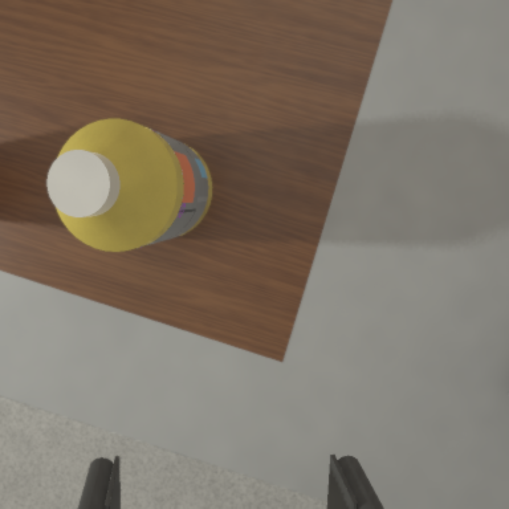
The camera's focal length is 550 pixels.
how much to move the arm left or right and up or down so it lines up with the bottle
Answer:
left 1.4 inches, then up 2.5 inches
How much lateral travel brings the tool tip in line with the surface at (415, 298)?
Answer:
right 5.6 inches
How far does the bottle lie from the point of view of this shot?
Answer:
10.3 inches
How far is it from the fingertips to the surface at (208, 104)?
Answer:
11.2 inches
Ignoring left-right and up-down, how far ahead of the fingers along the gripper's pointing direction is the surface at (415, 298)?
Answer:
8.6 inches
What's the distance from the claw tips to the surface at (207, 332)?
Answer:
9.9 inches
